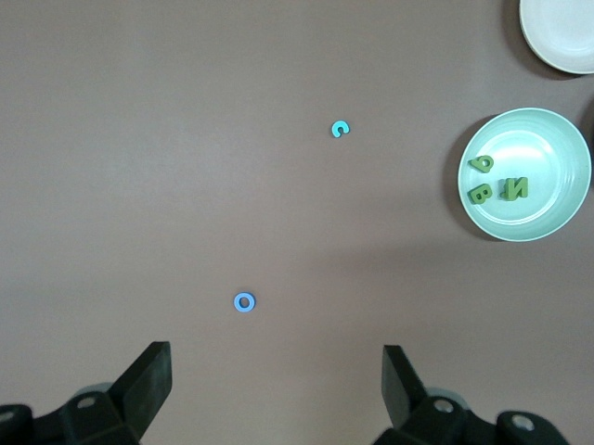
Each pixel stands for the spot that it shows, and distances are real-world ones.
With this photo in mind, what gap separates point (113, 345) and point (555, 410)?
29.79 inches

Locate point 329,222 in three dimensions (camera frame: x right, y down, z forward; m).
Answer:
(0.046, -0.006, 0.569)

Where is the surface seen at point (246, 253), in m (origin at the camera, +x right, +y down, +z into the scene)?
(-0.086, 0.043, 0.577)

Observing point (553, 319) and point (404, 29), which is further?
point (553, 319)

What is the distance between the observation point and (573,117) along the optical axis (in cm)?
54.6

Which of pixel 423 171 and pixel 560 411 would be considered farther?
pixel 560 411

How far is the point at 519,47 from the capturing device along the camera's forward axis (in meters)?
0.533

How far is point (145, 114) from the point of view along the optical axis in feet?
1.798

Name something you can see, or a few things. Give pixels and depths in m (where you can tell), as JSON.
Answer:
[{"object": "blue ring letter", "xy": [244, 301]}, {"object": "teal letter", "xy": [340, 129], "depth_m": 0.548}]

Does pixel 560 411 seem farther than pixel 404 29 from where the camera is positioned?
Yes

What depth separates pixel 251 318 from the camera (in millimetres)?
591

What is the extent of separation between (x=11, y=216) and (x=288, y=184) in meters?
0.446

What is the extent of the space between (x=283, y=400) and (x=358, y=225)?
1.061 feet

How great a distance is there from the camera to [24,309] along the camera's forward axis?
59.1 cm

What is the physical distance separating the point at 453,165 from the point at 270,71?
315 millimetres

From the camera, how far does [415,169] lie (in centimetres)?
55.7

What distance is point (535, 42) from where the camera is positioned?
0.522 meters

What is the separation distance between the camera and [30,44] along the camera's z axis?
21.06 inches
